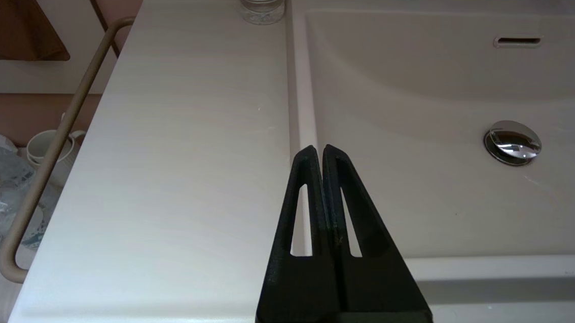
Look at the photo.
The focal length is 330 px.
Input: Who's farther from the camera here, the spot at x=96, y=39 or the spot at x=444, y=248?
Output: spot at x=96, y=39
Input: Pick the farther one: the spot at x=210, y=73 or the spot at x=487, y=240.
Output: spot at x=210, y=73
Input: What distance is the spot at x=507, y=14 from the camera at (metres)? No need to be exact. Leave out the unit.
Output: 0.43
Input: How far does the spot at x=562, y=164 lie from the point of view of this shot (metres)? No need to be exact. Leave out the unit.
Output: 0.42
